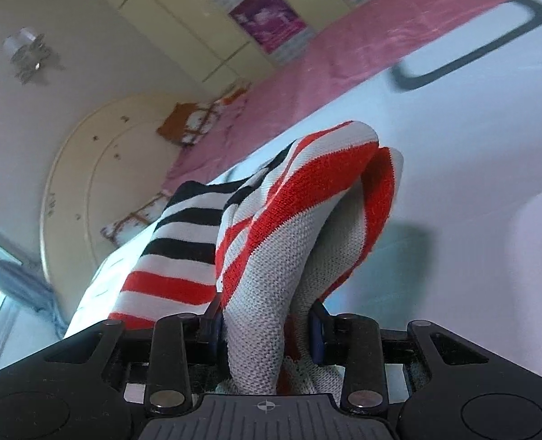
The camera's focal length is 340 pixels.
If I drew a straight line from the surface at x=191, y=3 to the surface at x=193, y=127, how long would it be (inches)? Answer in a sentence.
Going straight from the surface at x=191, y=3 to the surface at x=193, y=127 covers 40.4 in.

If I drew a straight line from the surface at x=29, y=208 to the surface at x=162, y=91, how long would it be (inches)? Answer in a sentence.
Going straight from the surface at x=29, y=208 to the surface at x=162, y=91 covers 51.2 in.

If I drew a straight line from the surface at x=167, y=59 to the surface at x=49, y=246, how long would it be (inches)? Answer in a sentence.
Going straight from the surface at x=167, y=59 to the surface at x=49, y=246 covers 69.1 in.

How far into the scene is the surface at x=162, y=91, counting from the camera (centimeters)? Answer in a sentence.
The distance between the lens and the surface at x=162, y=91 is 215.4 cm.

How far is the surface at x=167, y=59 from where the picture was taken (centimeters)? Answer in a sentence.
In camera coordinates, the surface at x=167, y=59 has a depth of 230.8 cm.

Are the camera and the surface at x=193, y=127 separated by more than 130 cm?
Yes.

